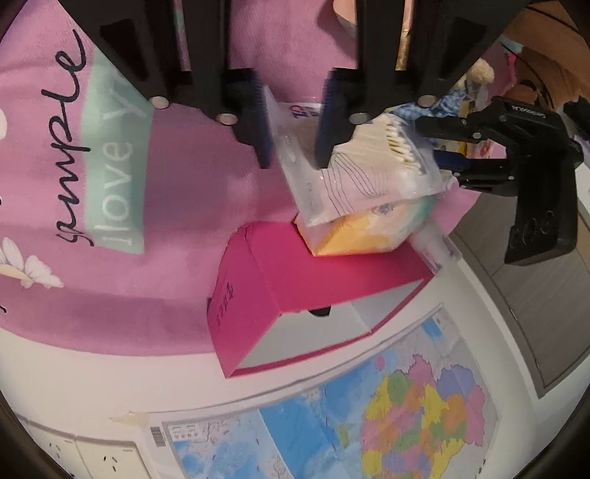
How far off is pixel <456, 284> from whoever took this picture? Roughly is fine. 93 centimetres.
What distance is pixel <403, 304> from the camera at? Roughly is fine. 33 centimetres.
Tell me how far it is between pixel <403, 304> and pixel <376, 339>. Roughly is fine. 15 centimetres.
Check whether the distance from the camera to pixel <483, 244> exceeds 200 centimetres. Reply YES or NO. NO.
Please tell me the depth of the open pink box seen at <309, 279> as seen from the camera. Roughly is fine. 17 centimetres.
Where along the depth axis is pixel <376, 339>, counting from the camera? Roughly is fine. 42 centimetres.
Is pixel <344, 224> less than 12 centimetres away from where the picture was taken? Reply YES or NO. NO.
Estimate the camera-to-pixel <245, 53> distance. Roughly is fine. 10 centimetres.
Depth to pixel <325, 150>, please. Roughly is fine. 10 centimetres.
